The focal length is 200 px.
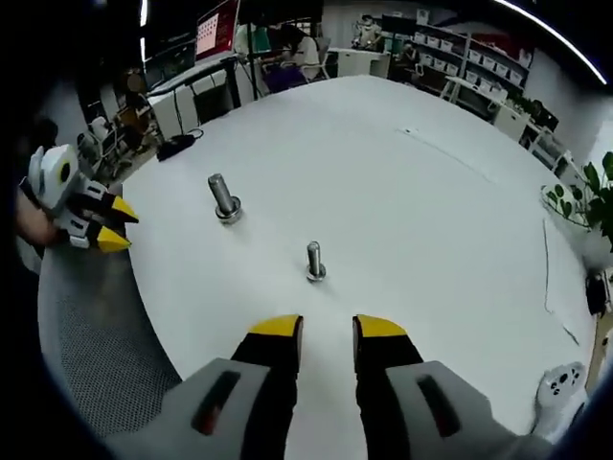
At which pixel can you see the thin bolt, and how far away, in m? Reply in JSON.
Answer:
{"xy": [313, 262], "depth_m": 0.176}

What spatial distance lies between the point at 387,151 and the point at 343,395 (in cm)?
38.3

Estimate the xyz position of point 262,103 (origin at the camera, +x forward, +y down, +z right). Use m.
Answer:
(0.541, -0.398, -0.181)

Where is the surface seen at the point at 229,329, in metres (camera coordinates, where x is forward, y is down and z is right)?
(0.173, 0.104, -0.092)

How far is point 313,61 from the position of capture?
167.3 centimetres

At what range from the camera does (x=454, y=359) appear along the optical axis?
0.469 feet

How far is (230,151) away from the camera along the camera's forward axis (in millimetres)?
366

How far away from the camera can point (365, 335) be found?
89 millimetres

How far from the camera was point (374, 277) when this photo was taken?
20.7cm

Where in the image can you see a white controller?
[560, 382]

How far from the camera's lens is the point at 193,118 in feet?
5.327

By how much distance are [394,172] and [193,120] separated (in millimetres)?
2257

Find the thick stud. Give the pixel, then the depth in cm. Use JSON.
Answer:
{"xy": [225, 197], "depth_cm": 22.6}

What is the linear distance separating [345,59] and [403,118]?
11.371 feet

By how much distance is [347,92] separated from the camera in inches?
23.34

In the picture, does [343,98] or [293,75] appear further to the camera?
[293,75]

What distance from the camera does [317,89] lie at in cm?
62.2

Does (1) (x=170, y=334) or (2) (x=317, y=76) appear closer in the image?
(1) (x=170, y=334)

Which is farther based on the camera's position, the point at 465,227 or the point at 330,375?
the point at 465,227

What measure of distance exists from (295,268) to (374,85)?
0.851 m
